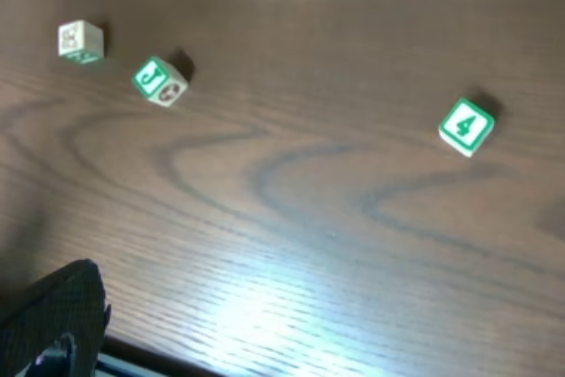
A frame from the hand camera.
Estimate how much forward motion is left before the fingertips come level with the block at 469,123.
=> 24.1 centimeters
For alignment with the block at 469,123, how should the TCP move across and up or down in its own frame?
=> Right: 9.8 centimeters and down: 7.5 centimeters
